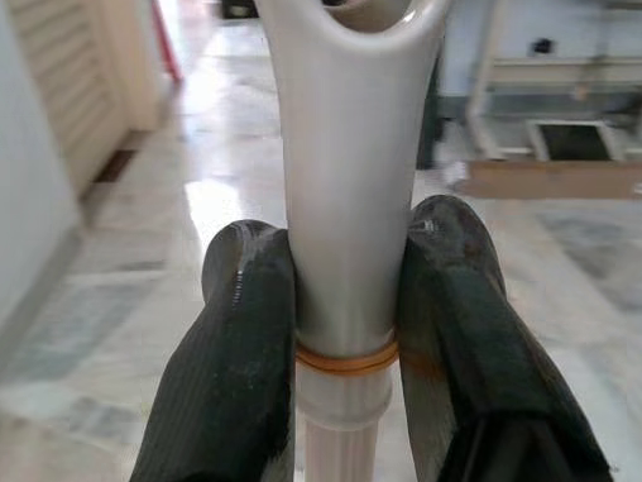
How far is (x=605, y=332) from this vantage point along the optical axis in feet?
3.443

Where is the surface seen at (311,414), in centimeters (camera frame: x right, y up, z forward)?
(-0.2, -3.5, 10.7)

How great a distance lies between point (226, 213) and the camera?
4.716 feet

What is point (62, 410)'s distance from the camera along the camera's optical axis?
3.090 ft

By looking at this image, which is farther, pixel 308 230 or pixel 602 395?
pixel 602 395

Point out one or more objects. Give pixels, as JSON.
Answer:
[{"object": "orange band", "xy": [340, 364]}]

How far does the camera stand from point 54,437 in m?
0.905

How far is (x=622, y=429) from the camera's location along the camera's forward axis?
89.5cm

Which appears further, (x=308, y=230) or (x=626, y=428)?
(x=626, y=428)

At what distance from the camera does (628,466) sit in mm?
854

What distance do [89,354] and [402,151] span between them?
3.638 ft

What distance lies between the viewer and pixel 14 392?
973 mm

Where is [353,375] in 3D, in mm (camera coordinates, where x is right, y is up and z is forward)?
(6, -25, 98)

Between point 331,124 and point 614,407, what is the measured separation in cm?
104.0

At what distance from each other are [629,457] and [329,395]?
96.6 cm

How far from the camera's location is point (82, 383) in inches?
38.86

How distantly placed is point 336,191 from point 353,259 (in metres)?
0.013

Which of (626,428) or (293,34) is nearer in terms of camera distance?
(293,34)
